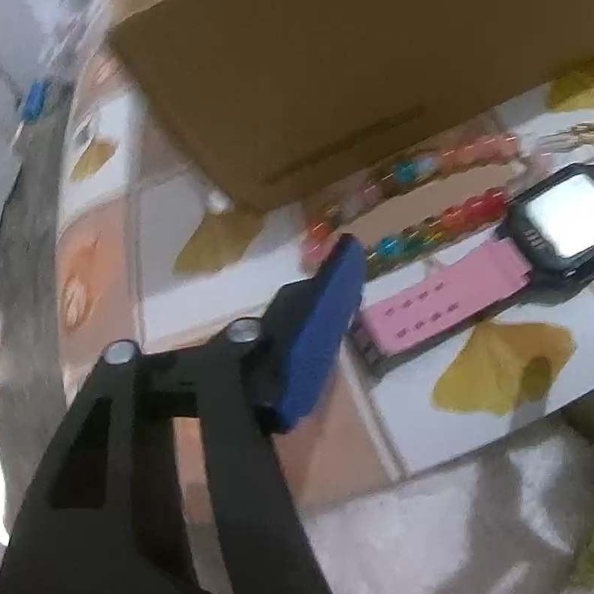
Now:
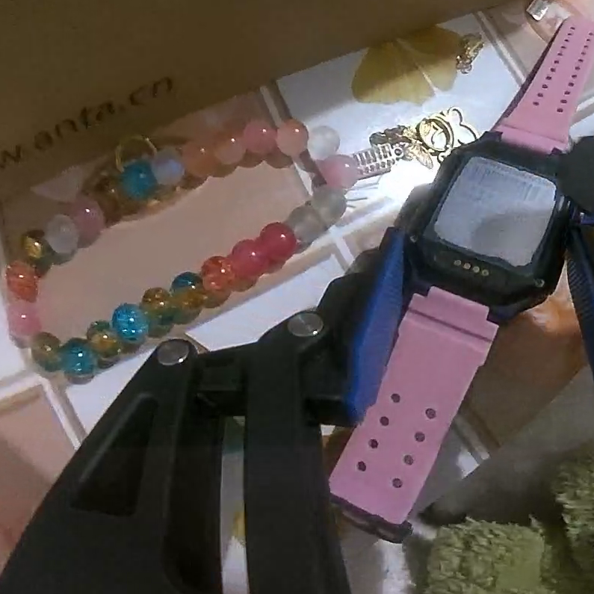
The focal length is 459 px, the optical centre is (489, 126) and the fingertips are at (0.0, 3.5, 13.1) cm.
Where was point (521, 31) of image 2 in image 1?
out of view
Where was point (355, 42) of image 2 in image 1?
[543, 77]
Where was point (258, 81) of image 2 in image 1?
[479, 109]
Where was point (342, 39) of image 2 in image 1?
[532, 77]
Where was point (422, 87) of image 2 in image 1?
[593, 99]
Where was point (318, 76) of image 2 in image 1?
[521, 101]
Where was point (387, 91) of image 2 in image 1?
[569, 104]
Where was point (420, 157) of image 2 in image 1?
out of view
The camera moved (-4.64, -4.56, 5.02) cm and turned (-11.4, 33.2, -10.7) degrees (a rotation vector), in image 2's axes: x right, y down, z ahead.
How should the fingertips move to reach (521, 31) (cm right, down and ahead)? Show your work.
Same point in image 1: out of view, so can't triangulate
Depth ≈ 19.8 cm
Right of the camera = (x - centre x) × depth / focal length = (521 - 489) × 19.8 / 459 = 1.4 cm
Down from the camera = (y - centre y) × depth / focal length = (31 - 126) × 19.8 / 459 = -4.1 cm
From the fingertips = (right, down, depth) - fingertips = (1.4, -4.1, 19.8) - (0.0, 3.5, 13.1) = (1.4, -7.6, 6.7) cm
If I closed now, would that point be between the fingertips? no
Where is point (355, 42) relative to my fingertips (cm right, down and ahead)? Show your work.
Same point in image 1: (543, 77)
Lens distortion: small
Without the rotation = (543, 77) rotated by (11.4, -33.2, 10.7) degrees = (277, -46)
Disparity in y = -46 - 42 = -88 px
Pixels from centre = -46 - 126 = -172 px
Depth = (focal length × move down - pixels from centre × move ahead) / disparity = (459 × (-4.56) - (-172) × 5.02) / (-88) = (-2093.04 - (-863.44)) / (-88) = -1229.6 / (-88) = 14.0 cm
Right of the camera ≈ -4.3 cm
Down from the camera ≈ -2.7 cm
From the fingertips = (right, down, depth) - fingertips = (-4.3, -2.7, 14.0) - (0.0, 3.5, 13.1) = (-4.3, -6.2, 0.9) cm
If I closed now, would that point be between the fingertips? no
